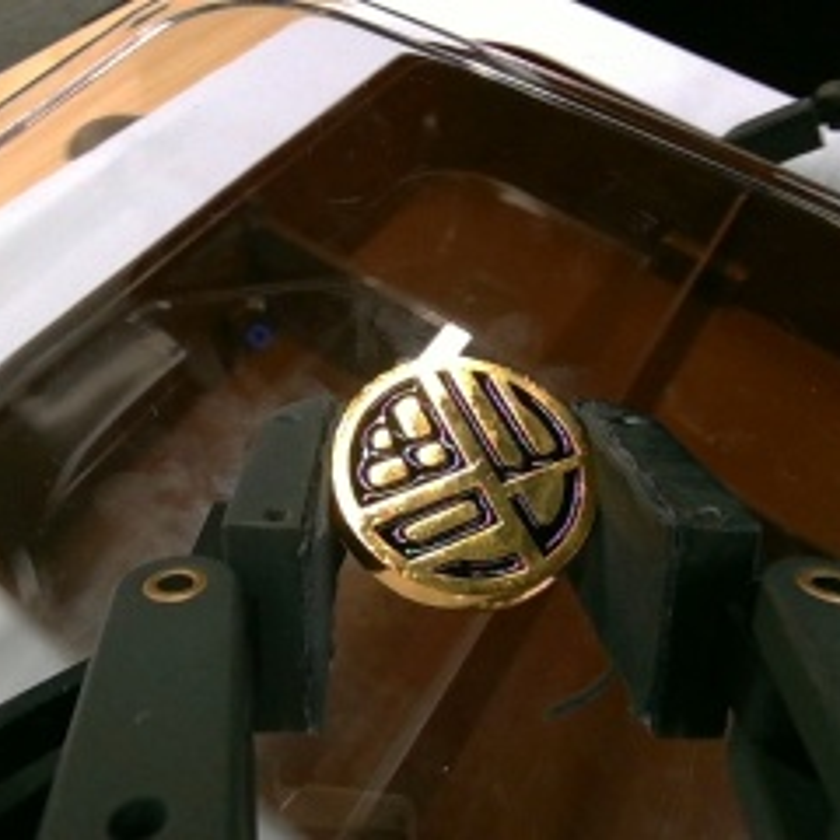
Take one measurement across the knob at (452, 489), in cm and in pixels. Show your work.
Actual size ≈ 3.1 cm
Edges: (371, 571), (547, 395)
Size in pixels = √((547 − 371)² + (571 − 395)²) = 249 px
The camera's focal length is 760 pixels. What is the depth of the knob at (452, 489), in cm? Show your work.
Depth = focal length × actual size ÷ size in pixels = 760 × 3.1 ÷ 249 = 9.5 cm
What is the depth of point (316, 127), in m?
0.25
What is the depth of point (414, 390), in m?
0.10
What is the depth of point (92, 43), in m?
0.36
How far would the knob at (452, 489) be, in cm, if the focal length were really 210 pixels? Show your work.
Depth = focal length × actual size ÷ size in pixels = 210 × 3.1 ÷ 249 = 2.6 cm
